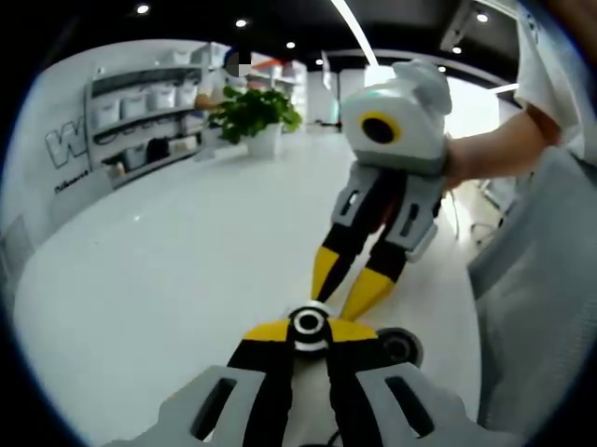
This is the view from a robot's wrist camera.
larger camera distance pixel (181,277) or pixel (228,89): Pixel (228,89)
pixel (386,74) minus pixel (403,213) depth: 3438 mm
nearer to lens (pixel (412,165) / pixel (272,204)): Pixel (412,165)
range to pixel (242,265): 200 mm
